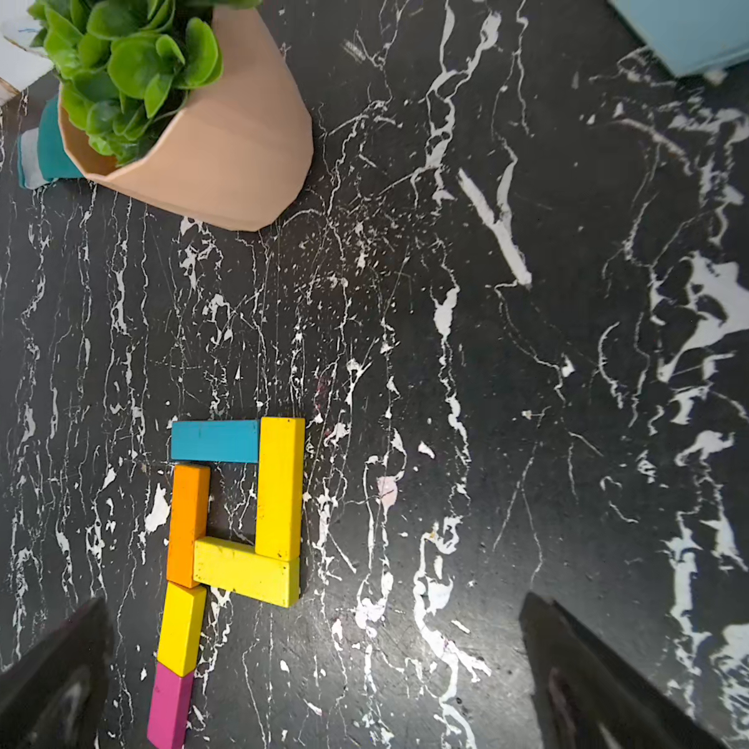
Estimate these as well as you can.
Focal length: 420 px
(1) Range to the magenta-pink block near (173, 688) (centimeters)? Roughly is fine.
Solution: 33cm
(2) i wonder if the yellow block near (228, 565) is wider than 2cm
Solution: yes
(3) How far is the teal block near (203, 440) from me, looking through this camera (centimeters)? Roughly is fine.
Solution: 33cm
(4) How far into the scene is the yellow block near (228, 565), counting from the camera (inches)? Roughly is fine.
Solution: 12in
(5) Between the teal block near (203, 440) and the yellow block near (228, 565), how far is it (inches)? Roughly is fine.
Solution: 4in
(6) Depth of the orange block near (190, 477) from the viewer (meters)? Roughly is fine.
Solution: 0.34m
